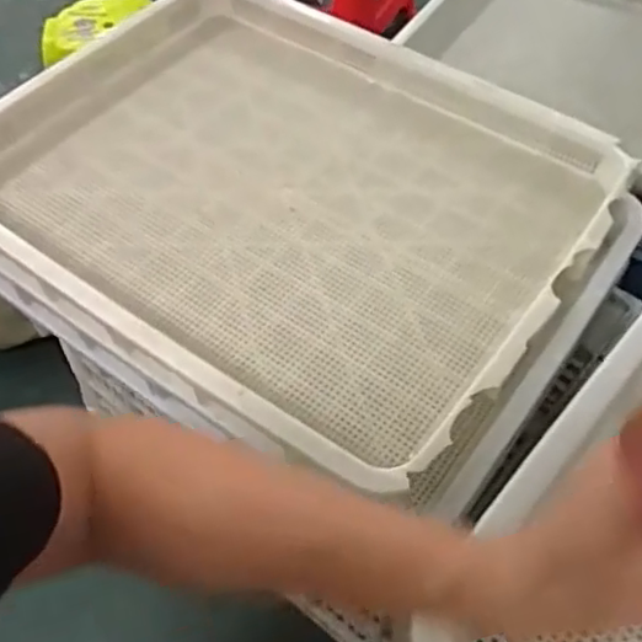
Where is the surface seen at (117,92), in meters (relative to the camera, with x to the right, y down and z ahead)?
(-0.252, -0.284, 0.945)

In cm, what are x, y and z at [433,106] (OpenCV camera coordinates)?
(13.6, -25.9, 90.3)

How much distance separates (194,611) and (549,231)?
2.423 ft

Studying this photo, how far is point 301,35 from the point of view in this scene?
0.98 metres

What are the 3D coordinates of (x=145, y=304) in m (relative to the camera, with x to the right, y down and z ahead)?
(-0.170, -0.017, 0.745)

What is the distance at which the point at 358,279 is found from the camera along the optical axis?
0.76 meters

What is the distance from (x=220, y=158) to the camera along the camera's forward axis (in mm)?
863

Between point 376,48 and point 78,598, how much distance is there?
0.87m

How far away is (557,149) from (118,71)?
0.54m

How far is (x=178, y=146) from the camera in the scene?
88.3cm

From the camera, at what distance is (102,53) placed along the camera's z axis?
934mm

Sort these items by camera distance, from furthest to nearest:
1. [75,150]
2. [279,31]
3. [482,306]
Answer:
[279,31]
[75,150]
[482,306]

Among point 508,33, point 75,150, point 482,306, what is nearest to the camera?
point 482,306

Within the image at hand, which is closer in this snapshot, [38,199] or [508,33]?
[38,199]

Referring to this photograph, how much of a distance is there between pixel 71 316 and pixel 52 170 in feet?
0.68

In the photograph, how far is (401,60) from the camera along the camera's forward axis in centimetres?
93.7

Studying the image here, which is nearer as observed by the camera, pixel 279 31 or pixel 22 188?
pixel 22 188

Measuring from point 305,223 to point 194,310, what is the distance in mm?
157

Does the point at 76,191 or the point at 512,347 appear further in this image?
the point at 76,191

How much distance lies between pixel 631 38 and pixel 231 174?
770mm

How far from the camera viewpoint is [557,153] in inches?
33.48

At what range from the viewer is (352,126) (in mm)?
888

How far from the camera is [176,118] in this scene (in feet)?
3.00
